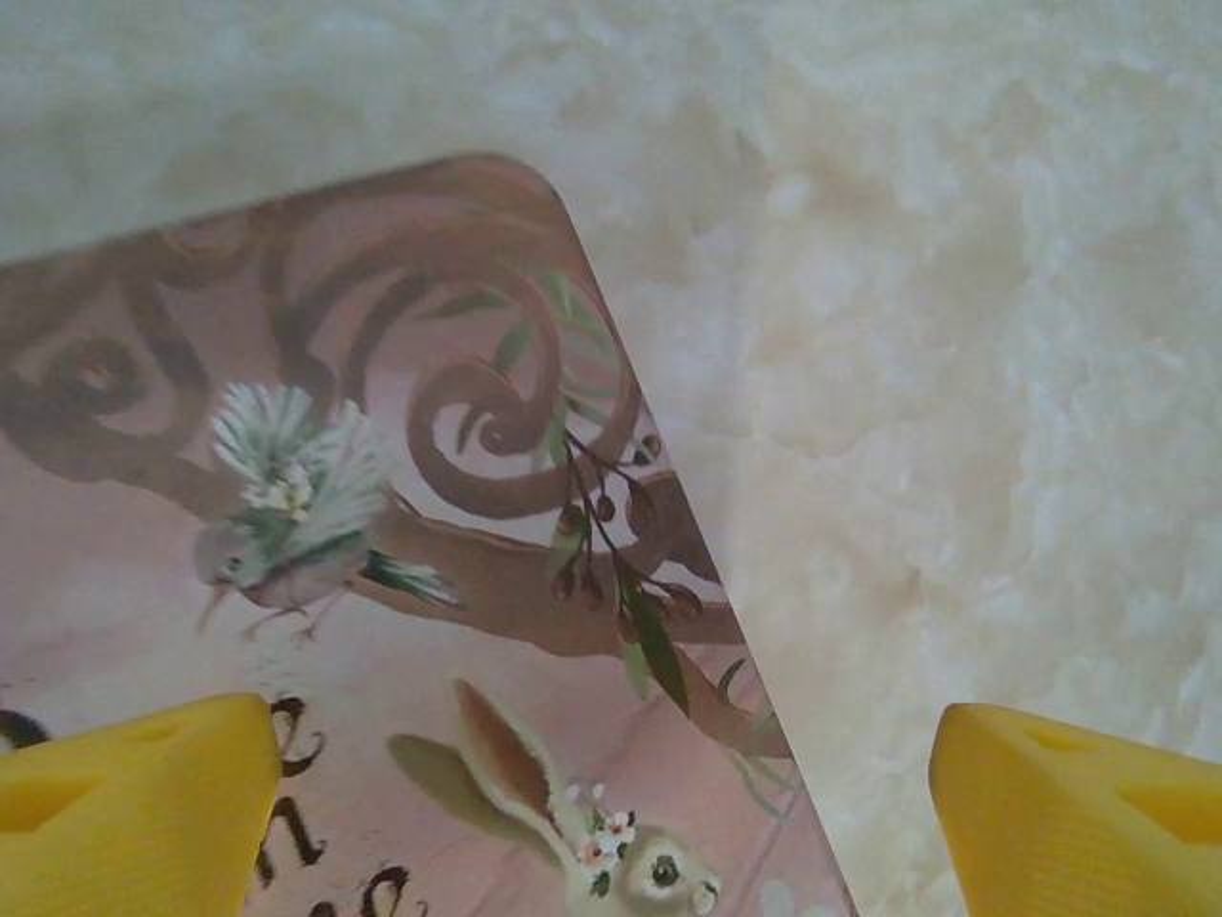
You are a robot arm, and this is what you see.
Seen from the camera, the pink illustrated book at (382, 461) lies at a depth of 11 cm.
